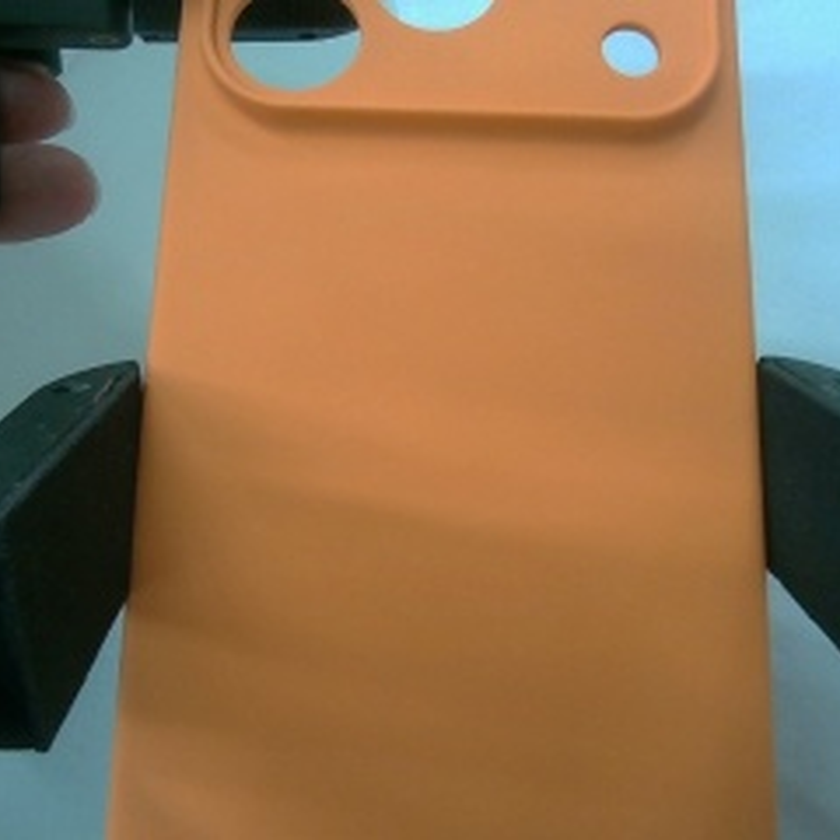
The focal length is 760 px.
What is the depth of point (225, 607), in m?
0.077
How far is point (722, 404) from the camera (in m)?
0.080
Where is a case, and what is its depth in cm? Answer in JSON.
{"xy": [439, 435], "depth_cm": 7.9}
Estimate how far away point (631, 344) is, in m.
0.081
